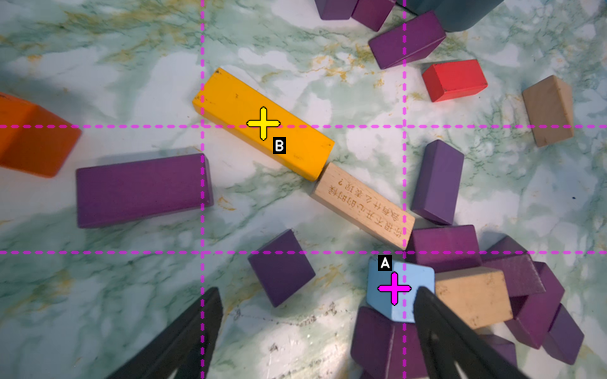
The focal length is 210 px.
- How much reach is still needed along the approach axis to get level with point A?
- 0.021 metres
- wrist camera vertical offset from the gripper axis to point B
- 0.055 metres up
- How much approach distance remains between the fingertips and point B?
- 0.078 metres
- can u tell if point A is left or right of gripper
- right
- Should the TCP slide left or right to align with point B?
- left
